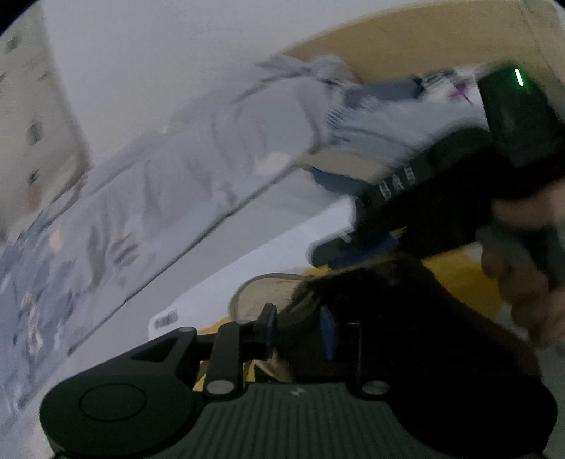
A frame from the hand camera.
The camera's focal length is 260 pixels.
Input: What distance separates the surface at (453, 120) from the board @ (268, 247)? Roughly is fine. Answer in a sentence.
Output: The surface at (453, 120) and the board @ (268, 247) sit about 376 mm from each other.
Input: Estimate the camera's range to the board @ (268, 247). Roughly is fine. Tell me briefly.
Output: The board @ (268, 247) lies at roughly 358 mm from the camera.
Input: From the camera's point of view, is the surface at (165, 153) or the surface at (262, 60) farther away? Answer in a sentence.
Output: Comparing the surface at (165, 153) and the surface at (262, 60), the more distant object is the surface at (262, 60).
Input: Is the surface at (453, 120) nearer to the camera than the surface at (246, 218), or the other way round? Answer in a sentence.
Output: For the surface at (246, 218) versus the surface at (453, 120), closer to the camera is the surface at (453, 120).
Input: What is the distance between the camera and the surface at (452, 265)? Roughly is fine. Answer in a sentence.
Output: The distance between the lens and the surface at (452, 265) is 221 mm.
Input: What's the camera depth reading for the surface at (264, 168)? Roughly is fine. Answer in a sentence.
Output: From where the picture was taken, the surface at (264, 168) is about 693 mm away.
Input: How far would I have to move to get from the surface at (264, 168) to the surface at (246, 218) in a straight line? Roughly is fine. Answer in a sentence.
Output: Measured in 3D, the distance from the surface at (264, 168) to the surface at (246, 218) is 231 mm.
